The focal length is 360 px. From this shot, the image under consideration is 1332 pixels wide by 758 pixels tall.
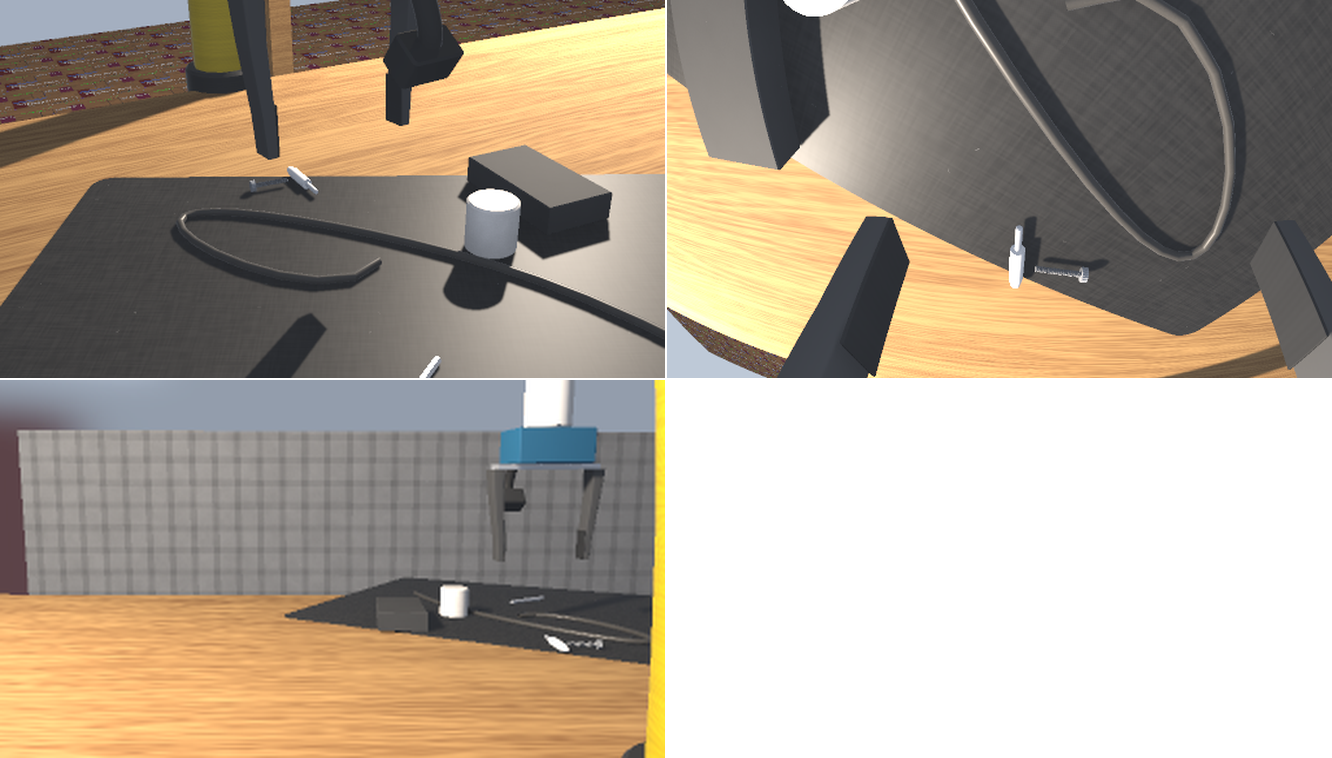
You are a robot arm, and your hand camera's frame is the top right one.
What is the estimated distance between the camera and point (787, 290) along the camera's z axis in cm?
28.9

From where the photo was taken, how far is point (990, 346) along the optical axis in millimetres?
300

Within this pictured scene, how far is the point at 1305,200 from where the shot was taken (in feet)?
0.543

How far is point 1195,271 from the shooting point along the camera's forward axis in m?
0.211

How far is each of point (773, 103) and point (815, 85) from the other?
23 mm

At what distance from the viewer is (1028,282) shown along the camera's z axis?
0.766 feet

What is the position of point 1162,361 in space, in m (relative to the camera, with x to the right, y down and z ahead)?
(0.155, 0.173, 0.305)

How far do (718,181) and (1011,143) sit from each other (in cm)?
21.8

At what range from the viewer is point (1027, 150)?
0.549 feet

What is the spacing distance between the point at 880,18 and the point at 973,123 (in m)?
0.062

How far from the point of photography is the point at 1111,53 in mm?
134

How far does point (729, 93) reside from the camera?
13.8 centimetres

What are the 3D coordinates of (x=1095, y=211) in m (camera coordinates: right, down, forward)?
(0.050, 0.012, 0.186)

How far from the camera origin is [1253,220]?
0.180 m

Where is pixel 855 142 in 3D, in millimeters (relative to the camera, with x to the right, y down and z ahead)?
(-74, -23, 175)
